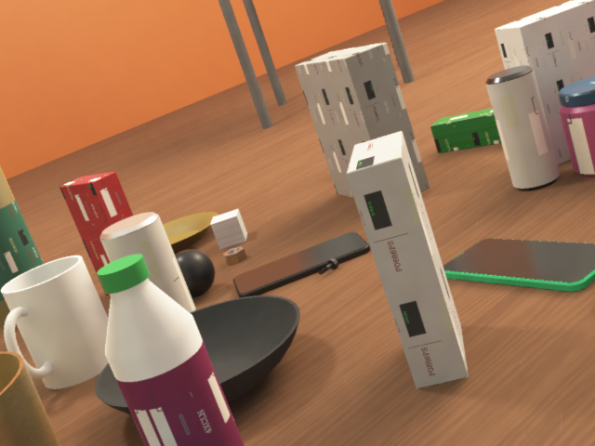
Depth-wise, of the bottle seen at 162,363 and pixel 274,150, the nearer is the bottle seen at 162,363.
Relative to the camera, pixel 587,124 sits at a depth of 85 cm.
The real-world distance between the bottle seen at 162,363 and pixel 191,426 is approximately 5 cm.
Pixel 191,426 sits 50 cm from the camera.
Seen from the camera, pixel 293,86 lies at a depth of 283 cm.
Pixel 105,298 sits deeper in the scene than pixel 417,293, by 51 cm.
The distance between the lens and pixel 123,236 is 82 cm.
